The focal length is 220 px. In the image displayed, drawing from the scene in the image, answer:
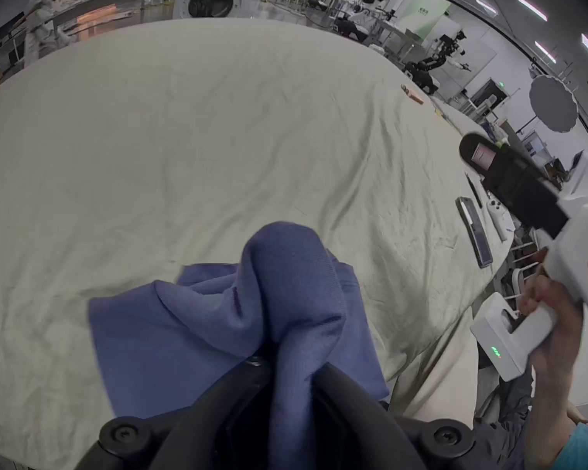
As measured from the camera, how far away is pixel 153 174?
0.204 m

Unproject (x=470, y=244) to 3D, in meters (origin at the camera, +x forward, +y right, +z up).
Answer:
(0.358, 0.363, -0.013)

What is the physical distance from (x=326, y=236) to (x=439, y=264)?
0.672 feet

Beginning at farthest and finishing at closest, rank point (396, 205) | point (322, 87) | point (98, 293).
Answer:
point (322, 87)
point (396, 205)
point (98, 293)

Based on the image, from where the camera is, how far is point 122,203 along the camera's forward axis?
0.182 m

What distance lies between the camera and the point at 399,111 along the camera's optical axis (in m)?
0.478

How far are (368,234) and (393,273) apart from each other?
0.200 feet

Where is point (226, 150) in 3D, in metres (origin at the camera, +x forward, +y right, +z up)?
(0.247, -0.081, 0.103)

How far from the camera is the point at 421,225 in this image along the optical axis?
31.3 centimetres

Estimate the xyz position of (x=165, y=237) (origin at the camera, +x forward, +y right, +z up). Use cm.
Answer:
(18.8, -12.3, 0.0)

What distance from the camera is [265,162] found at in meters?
0.259

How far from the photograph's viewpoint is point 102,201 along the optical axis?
173 millimetres

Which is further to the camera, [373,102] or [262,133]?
[373,102]

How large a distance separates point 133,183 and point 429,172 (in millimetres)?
509

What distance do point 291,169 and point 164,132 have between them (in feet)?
0.563

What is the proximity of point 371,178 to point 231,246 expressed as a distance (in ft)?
0.752

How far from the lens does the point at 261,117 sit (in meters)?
0.290

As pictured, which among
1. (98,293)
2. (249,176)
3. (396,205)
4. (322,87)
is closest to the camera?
(98,293)

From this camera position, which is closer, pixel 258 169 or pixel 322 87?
pixel 258 169

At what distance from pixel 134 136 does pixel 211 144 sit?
0.347 ft

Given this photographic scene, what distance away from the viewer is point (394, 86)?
0.590 meters

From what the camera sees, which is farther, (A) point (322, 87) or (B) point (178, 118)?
(A) point (322, 87)

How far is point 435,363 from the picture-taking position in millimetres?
301
